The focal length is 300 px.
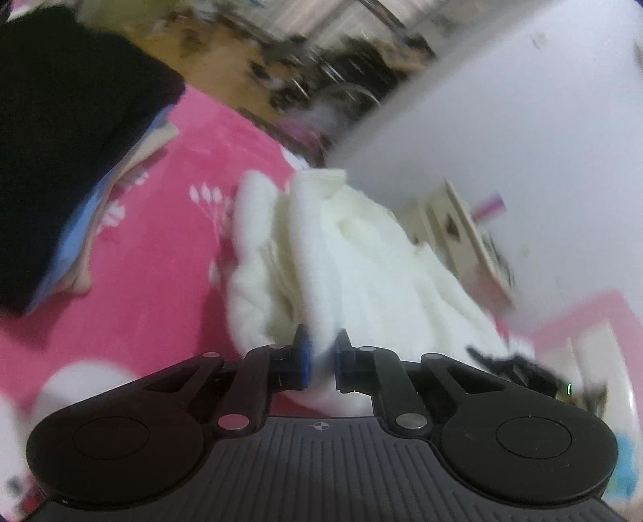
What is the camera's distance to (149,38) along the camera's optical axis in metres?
1.062

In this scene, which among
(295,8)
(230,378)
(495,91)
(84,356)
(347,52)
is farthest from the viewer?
(295,8)

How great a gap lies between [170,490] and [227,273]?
0.219 metres

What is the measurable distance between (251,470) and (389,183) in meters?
1.516

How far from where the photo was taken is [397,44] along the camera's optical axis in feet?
4.199

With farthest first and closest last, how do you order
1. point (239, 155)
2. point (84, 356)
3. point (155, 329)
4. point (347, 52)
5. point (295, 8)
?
point (295, 8) > point (347, 52) > point (239, 155) > point (155, 329) > point (84, 356)

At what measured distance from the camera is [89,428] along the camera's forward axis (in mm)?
46

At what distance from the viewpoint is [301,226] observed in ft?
0.594

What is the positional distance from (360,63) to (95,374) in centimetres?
175.6

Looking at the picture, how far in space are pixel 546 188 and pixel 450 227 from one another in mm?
636

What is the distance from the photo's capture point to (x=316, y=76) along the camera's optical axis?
1.523m

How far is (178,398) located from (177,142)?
282 millimetres

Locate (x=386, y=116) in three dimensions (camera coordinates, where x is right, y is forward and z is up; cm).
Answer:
(29.9, 131.6, 71.9)

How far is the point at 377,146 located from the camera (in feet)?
4.352

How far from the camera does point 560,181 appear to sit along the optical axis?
3.726 feet

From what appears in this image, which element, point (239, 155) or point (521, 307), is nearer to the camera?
point (239, 155)

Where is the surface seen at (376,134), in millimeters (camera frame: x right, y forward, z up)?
(242, 1317, 618)

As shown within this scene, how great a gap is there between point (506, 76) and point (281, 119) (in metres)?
1.197

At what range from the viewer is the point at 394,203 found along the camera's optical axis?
153.1 centimetres

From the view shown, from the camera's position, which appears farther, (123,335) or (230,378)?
(123,335)

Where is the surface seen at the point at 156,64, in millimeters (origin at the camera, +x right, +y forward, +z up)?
(-135, 175, 161)

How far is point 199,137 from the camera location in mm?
296

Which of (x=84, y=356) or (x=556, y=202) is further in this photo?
(x=556, y=202)
